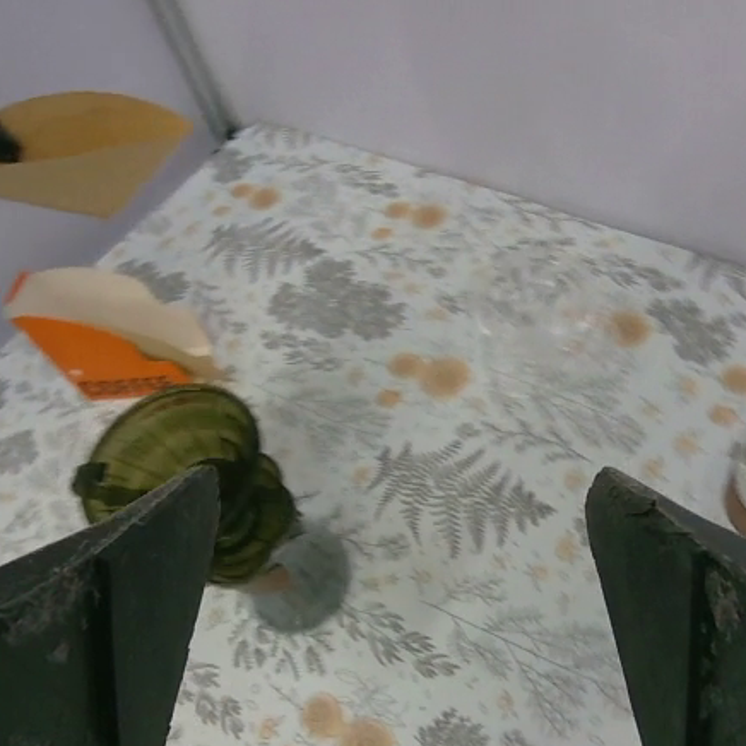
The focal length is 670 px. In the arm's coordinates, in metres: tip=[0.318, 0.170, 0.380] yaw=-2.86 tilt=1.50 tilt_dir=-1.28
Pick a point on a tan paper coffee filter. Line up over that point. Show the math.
Tan paper coffee filter: pixel (94, 146)
Where the gripper would land: (502, 743)
Error right in the image ≈ -0.187 m
Error up in the image ≈ 0.271 m
Image right, in the arm's axes = (cos(yaw), sin(yaw)) = (cos(-2.86), sin(-2.86)) = (-0.961, -0.278)
Image up, in the arm's axes = (-sin(yaw), cos(yaw)) = (0.278, -0.961)
Move = error right * image right + error up * image up = -0.187 * (-0.961, -0.278) + 0.271 * (0.278, -0.961) = (0.255, -0.208) m
Target = tip + move = (0.318, 0.170) + (0.255, -0.208) = (0.573, -0.038) m
Length of the move = sqrt(0.255^2 + (-0.208)^2) = 0.329 m
Lined up to begin with (within 0.02 m)? 0.329 >= 0.02, so no
